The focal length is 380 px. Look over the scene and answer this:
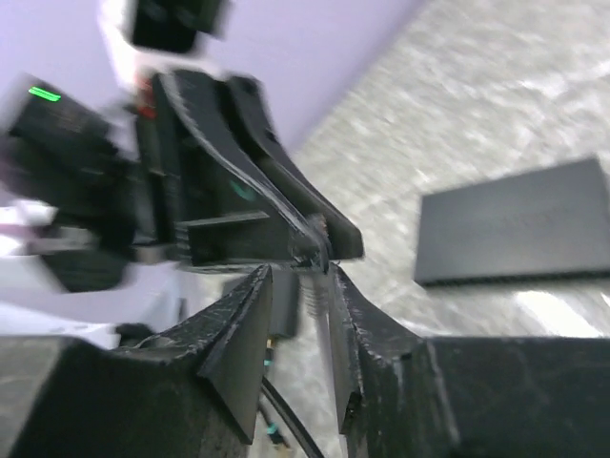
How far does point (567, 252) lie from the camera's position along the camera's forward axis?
0.287 metres

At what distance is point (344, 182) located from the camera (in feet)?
1.796

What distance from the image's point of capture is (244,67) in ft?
2.034

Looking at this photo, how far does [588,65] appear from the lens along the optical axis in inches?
14.71

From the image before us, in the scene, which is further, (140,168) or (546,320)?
(546,320)

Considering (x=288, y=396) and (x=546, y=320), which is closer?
(x=546, y=320)

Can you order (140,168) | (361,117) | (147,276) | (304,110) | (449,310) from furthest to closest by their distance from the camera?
1. (147,276)
2. (304,110)
3. (361,117)
4. (449,310)
5. (140,168)

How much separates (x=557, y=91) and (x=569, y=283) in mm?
210

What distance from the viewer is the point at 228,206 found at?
18.4 centimetres

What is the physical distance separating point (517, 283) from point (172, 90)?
1.012 feet

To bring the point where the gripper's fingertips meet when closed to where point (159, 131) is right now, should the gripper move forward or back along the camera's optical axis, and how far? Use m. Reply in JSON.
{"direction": "forward", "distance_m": 0.030}

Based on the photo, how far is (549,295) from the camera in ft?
1.000

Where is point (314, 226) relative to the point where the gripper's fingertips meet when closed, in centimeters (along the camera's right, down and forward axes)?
(0.6, -1.9, 0.3)

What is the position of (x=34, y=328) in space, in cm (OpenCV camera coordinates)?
(-30.5, 11.1, 40.7)

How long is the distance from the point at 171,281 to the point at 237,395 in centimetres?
75.2

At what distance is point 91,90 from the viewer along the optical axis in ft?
1.845

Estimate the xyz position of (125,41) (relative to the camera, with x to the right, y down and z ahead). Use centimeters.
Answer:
(-9.5, -9.4, 18.8)

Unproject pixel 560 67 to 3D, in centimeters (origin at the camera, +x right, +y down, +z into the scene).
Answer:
(26.4, -16.9, 39.4)

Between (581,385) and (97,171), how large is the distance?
0.824 feet

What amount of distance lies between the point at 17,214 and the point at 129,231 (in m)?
0.088

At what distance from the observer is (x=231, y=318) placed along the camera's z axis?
9.0cm

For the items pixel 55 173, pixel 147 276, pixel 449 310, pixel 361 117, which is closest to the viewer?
pixel 55 173

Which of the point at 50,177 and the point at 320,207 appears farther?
the point at 50,177

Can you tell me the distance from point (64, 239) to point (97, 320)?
0.649 m

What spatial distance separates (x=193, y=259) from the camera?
18.4 cm

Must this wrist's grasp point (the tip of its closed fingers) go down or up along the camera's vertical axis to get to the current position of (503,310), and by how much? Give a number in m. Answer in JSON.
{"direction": "down", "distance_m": 0.054}

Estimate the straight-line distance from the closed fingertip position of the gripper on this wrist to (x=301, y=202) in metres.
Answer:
0.033
